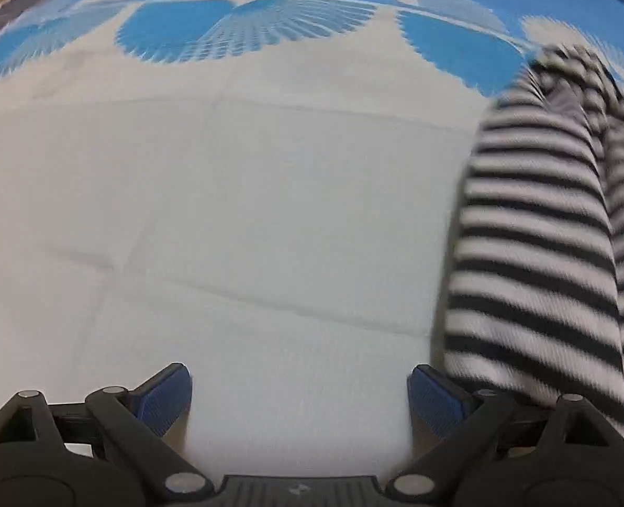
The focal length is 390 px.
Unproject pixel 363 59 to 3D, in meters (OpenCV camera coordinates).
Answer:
(0.042, -0.158, 0.287)

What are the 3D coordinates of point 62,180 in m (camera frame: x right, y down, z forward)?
(-0.169, -0.052, 0.221)

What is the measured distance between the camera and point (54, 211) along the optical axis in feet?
0.68

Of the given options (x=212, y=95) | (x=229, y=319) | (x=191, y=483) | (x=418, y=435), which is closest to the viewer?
(x=191, y=483)

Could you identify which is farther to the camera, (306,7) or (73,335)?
(306,7)

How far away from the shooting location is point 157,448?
6.6cm

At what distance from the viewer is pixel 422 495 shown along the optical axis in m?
0.06

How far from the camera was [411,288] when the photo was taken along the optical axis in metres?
0.18

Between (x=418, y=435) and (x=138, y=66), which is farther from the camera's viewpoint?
(x=138, y=66)

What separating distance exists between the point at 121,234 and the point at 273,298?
3.77 inches

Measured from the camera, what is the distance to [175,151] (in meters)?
0.23

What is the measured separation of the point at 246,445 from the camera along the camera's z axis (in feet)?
0.47

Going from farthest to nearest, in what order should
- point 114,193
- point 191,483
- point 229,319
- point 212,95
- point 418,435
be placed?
point 212,95, point 114,193, point 229,319, point 418,435, point 191,483

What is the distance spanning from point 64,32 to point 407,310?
50.1 cm

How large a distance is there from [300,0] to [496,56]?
0.691ft

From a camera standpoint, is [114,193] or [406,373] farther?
[114,193]

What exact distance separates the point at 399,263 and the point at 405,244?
12mm

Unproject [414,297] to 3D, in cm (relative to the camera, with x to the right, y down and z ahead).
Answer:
(4.9, 2.1, 18.0)

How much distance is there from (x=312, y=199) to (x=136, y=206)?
102mm

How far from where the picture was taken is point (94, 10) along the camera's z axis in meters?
0.38

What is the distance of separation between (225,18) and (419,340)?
349 mm

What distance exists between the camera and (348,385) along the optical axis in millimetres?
157

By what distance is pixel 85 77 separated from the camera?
0.29 meters
